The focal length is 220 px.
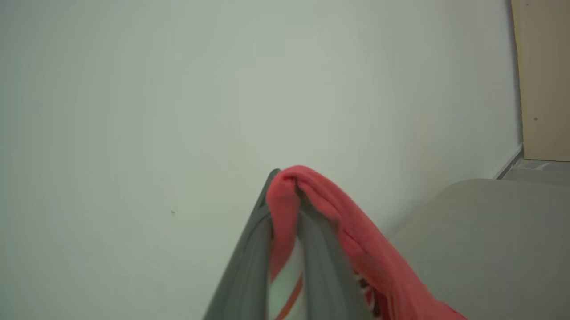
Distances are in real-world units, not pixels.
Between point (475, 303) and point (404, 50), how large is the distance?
2.166 ft

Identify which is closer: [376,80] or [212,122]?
[212,122]

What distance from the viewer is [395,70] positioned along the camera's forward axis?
63.0 centimetres

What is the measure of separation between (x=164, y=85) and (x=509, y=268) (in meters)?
0.651

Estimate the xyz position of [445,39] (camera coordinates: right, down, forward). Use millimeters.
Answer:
(546, -452, 718)

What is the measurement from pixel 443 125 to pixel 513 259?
1.778 ft

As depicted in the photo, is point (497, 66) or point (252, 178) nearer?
point (252, 178)

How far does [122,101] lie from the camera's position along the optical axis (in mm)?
364

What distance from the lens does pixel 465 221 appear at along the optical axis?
1.465ft

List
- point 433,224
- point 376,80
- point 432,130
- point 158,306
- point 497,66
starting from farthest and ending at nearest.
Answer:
point 497,66
point 432,130
point 376,80
point 433,224
point 158,306

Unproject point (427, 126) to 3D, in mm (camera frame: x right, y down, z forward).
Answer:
(465, -148, 706)

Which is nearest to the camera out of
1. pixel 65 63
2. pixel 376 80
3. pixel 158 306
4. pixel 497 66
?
pixel 65 63

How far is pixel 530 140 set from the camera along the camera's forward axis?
1.006m

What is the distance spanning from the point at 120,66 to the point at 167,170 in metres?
0.194

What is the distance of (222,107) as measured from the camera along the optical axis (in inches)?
17.20

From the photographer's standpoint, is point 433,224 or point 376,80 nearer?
point 433,224

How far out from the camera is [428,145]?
713 mm

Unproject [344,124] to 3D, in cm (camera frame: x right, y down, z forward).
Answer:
(15.0, -12.2, 56.6)

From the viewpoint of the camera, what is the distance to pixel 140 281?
39.5 centimetres

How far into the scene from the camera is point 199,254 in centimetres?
43.7

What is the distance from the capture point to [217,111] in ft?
1.417

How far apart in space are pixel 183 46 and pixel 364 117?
461 millimetres

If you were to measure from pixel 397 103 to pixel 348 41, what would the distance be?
23.6cm
